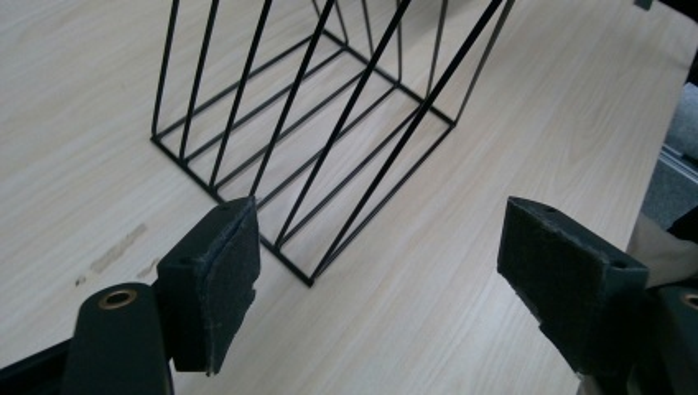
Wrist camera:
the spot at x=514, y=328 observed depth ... 25 cm
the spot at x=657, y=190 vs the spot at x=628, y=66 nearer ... the spot at x=628, y=66
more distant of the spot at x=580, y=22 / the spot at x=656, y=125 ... the spot at x=580, y=22
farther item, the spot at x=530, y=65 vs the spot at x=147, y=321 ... the spot at x=530, y=65
